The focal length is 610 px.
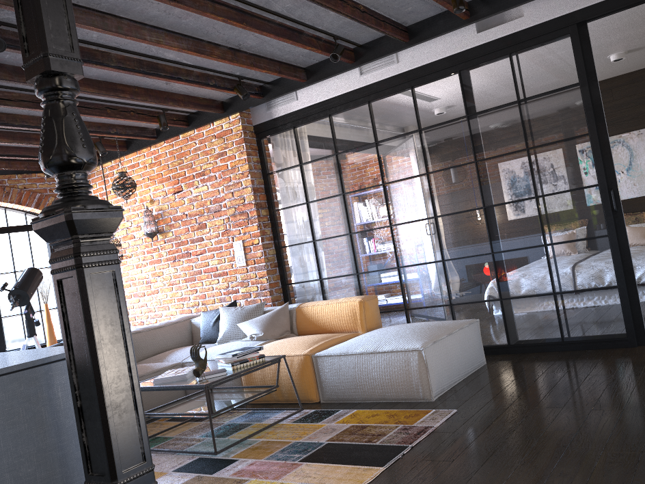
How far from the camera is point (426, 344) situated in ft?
12.8

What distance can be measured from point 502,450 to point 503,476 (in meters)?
0.31

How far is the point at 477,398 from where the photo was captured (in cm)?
370

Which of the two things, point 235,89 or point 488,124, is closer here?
point 488,124

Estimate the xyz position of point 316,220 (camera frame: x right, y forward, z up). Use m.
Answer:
(-0.06, 5.81, 0.21)

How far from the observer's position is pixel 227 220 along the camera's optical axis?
20.3 ft

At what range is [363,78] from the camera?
17.6 ft

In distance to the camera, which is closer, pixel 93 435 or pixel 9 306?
pixel 93 435

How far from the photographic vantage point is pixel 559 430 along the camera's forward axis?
2.90 meters

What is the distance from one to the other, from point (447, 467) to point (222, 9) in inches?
117

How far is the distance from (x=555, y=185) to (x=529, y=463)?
2574mm

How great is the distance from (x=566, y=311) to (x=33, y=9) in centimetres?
407

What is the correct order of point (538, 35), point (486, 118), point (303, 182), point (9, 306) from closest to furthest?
point (538, 35) → point (486, 118) → point (303, 182) → point (9, 306)

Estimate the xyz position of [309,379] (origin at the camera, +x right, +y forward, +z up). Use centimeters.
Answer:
(-9, 432, -98)

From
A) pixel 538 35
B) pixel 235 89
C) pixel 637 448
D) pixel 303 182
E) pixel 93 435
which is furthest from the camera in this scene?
pixel 303 182

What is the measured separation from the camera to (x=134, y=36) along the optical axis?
388cm

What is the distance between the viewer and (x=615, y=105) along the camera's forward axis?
809cm

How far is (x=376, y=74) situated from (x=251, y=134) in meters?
1.48

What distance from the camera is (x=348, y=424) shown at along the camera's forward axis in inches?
141

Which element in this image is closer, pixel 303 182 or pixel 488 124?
pixel 488 124

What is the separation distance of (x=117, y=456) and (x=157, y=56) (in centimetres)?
355

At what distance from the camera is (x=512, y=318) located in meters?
4.82

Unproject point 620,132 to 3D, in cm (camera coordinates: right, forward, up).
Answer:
(396, 808, 145)
